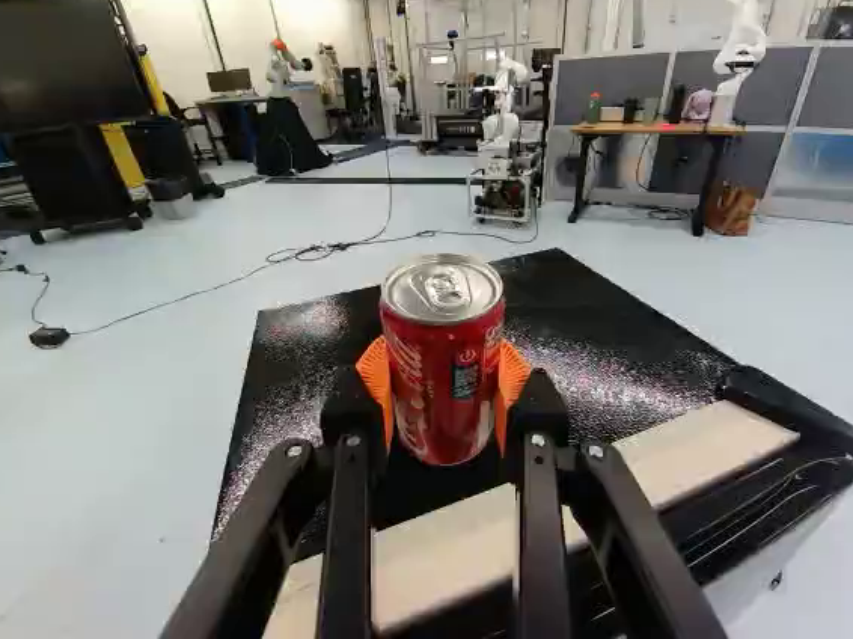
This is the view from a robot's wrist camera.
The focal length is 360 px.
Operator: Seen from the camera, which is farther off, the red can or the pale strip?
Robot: The pale strip
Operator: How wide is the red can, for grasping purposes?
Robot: 5.1 centimetres
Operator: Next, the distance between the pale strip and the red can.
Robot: 15.0 centimetres
